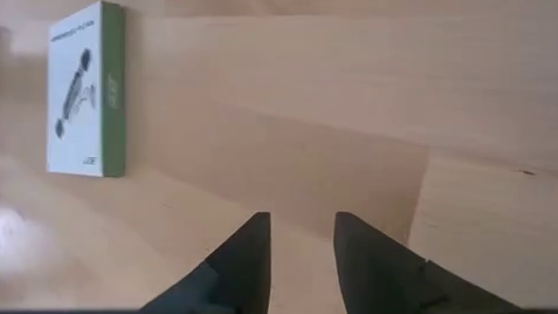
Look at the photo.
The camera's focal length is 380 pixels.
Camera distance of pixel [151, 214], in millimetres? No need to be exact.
around 239 mm
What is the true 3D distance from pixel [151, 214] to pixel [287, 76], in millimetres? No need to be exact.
around 129 mm
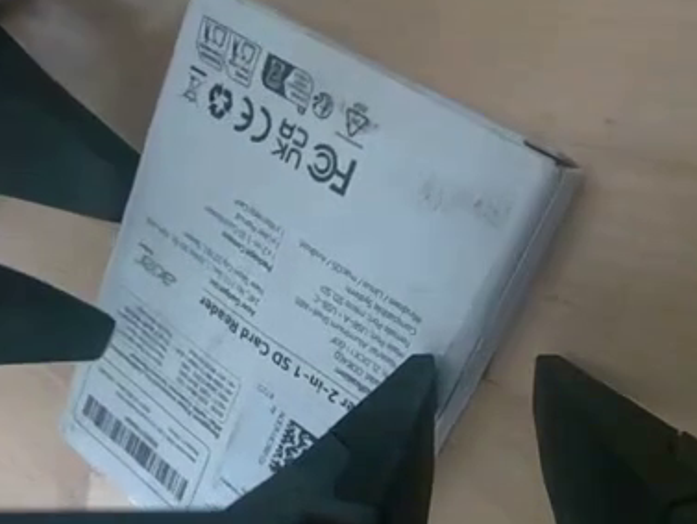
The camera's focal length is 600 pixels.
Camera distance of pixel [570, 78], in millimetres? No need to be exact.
around 99 mm
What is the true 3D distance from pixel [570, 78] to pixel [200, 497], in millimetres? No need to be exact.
around 113 mm
